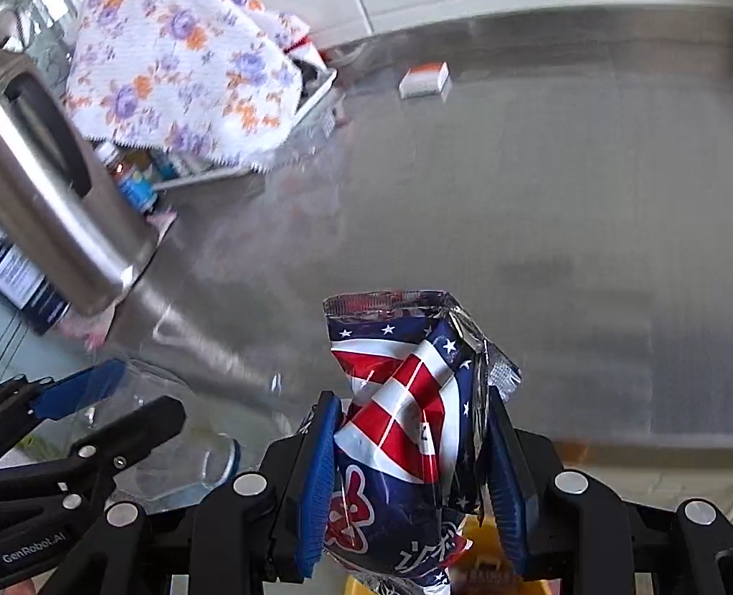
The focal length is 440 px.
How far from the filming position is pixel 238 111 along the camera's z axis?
48.4 cm

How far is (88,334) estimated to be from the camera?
1.397 ft

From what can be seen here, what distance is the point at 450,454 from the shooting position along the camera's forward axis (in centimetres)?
10.5

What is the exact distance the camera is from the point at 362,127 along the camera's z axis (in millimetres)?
473

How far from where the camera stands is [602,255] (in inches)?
9.72

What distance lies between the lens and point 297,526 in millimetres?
70

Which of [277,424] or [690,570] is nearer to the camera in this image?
[690,570]

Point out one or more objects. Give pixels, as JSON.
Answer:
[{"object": "bottle", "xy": [178, 449]}]

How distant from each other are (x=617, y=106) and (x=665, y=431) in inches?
12.22

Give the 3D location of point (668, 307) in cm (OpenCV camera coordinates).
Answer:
(16.9, 0.7, 20.7)

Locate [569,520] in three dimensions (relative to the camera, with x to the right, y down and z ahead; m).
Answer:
(0.035, 0.040, 0.064)

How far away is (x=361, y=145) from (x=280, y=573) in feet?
1.413

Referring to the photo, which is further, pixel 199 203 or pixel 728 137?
pixel 199 203

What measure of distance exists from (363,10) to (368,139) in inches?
10.32

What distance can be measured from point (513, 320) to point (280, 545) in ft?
0.683

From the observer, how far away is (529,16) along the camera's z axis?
455mm

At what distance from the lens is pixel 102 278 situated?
0.431 metres

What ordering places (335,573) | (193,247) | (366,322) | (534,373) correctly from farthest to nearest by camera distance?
(335,573)
(193,247)
(534,373)
(366,322)
